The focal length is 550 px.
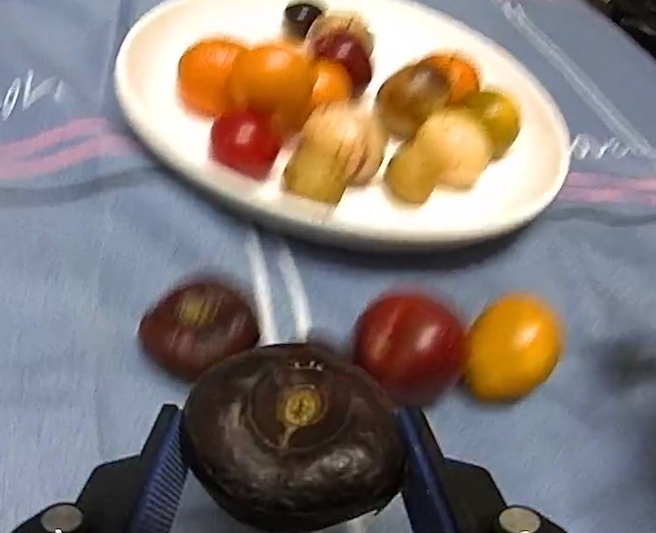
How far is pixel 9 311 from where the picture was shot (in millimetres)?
181

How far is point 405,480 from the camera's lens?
0.107 m

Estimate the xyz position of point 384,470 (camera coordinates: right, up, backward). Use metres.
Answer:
(0.012, -0.041, -0.104)

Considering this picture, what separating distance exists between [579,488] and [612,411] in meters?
0.045

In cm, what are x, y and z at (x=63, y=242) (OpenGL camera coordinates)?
(-11.0, 1.1, -20.8)

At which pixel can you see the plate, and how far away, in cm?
[541, 199], 24.2 cm

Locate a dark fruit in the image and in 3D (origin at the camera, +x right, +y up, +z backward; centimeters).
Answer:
(295, 436), at (-0.6, -3.4, -10.5)

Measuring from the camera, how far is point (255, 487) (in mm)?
98

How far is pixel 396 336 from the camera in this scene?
0.581 feet

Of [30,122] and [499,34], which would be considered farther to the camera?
[499,34]

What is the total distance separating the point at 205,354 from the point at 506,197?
182 mm

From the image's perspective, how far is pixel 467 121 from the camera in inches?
10.18

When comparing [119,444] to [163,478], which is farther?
[119,444]

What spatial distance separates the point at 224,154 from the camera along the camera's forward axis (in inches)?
9.10

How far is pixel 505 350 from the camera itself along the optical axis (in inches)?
7.39

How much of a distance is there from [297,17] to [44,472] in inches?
12.15

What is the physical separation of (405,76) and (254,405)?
0.215 m

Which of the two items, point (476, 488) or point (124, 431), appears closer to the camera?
point (476, 488)

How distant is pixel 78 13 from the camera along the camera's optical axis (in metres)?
0.333
